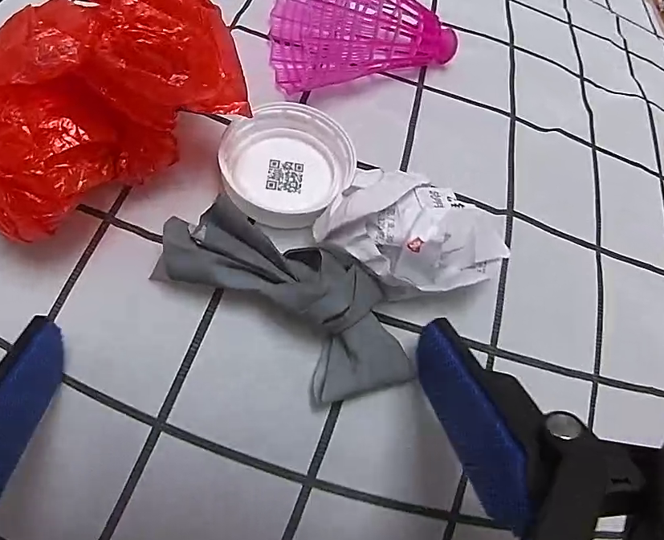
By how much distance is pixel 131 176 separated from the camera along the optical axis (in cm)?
12.3

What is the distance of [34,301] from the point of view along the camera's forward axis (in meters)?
0.116

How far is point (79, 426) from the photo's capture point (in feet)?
0.346

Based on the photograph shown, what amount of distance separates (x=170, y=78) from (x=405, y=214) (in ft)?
0.215

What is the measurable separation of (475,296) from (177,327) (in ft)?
0.275

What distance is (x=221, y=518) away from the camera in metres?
0.104

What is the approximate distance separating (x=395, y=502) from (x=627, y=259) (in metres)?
0.116

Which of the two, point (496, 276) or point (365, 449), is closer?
point (365, 449)

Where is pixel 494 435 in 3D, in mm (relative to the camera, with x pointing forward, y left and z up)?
(84, -31, -31)

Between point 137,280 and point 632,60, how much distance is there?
0.263m

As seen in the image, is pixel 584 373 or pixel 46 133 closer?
pixel 46 133

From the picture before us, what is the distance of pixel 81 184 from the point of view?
106 mm

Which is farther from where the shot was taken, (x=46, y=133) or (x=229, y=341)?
(x=229, y=341)

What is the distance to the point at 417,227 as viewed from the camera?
0.119 m

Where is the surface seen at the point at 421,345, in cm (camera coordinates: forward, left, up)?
(12.4, -2.3, -1.9)

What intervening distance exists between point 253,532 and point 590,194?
156 mm

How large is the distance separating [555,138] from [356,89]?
8.2 centimetres

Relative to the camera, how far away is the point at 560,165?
169 millimetres

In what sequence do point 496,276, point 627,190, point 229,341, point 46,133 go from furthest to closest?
1. point 627,190
2. point 496,276
3. point 229,341
4. point 46,133

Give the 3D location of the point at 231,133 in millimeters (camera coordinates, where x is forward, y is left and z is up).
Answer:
(140, 30, 40)

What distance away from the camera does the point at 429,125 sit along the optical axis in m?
0.166

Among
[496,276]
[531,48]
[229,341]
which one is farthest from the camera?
[531,48]

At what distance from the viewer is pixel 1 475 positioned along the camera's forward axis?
0.229 feet
